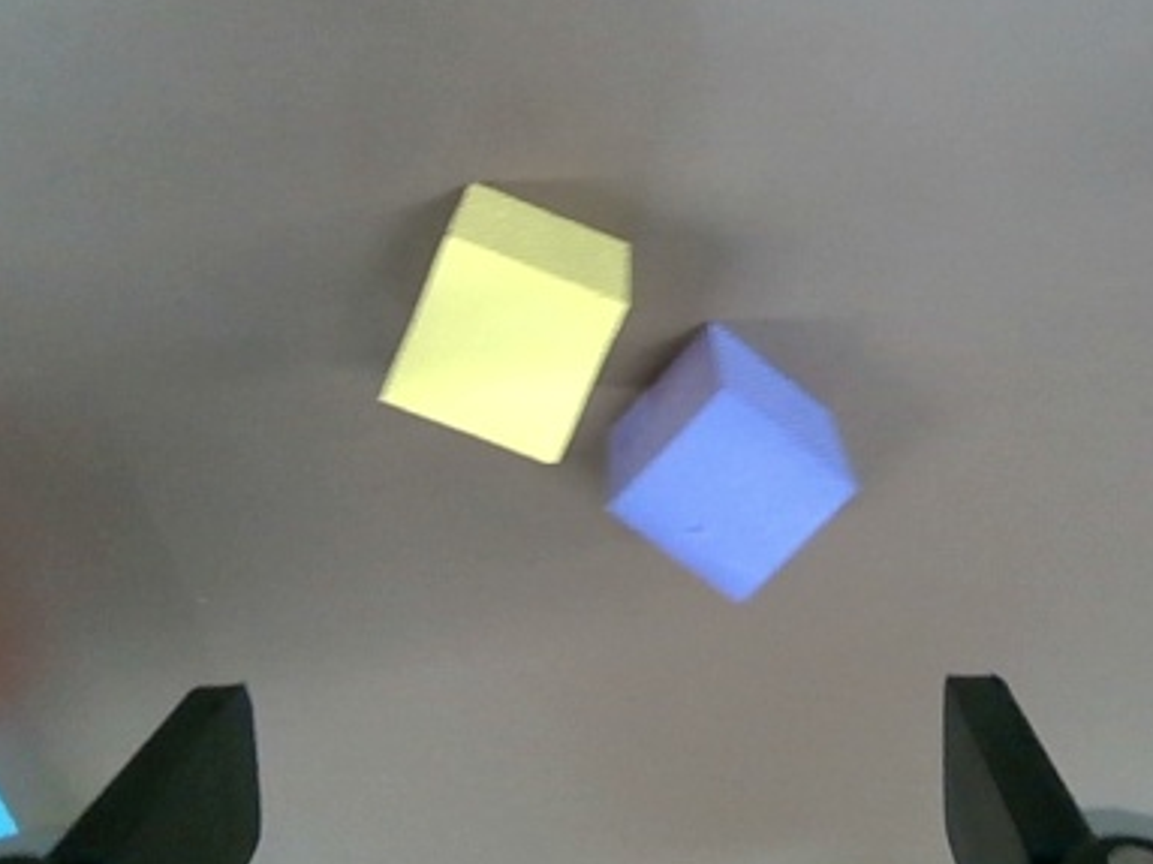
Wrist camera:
Can you estimate how wide the yellow block at 528,293 actually is in centimetres? Tell me briefly.
5.9 cm

How far is the yellow block at 528,293 from where the picture was taken in centimetres? Tell me briefly.
Somewhere near 36.2 cm.

i need the depth for the purple block at 727,459
In centimetres, please. Tell me briefly.
38.6 cm or so.

